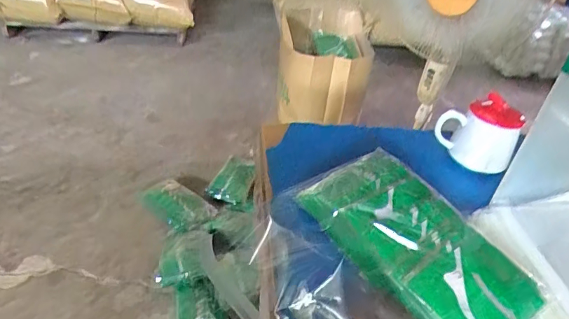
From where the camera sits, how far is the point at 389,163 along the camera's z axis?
58.9 cm

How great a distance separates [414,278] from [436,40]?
0.795 metres

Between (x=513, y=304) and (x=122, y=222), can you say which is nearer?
(x=513, y=304)

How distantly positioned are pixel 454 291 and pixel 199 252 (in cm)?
94.2

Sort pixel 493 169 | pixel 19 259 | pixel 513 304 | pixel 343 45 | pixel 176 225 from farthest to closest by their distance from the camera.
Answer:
pixel 176 225 > pixel 19 259 > pixel 343 45 > pixel 493 169 > pixel 513 304

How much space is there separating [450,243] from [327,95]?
26.50 inches

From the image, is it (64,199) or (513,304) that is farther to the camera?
(64,199)

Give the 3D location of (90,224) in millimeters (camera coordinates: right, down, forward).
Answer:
(-603, 202, 1359)

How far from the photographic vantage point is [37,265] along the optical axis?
1309 millimetres

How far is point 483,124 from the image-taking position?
63.0 centimetres

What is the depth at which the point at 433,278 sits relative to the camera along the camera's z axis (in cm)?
46.6

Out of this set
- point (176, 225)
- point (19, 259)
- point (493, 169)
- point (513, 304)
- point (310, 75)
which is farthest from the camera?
point (176, 225)

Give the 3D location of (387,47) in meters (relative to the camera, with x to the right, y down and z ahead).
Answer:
(0.432, -0.467, 1.825)

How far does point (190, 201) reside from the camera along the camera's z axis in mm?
1496

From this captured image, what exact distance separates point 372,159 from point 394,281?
18.4 centimetres

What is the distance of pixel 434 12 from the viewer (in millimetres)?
1009

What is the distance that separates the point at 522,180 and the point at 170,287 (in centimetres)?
99.5

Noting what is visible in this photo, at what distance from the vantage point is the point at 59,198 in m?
1.441

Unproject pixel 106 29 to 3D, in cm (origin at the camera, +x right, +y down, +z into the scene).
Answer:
(-100.1, -73.6, 246.3)

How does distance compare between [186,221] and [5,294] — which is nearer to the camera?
[5,294]

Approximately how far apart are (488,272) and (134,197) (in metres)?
1.139

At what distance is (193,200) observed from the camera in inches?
59.20

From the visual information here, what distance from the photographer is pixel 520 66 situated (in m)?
2.386
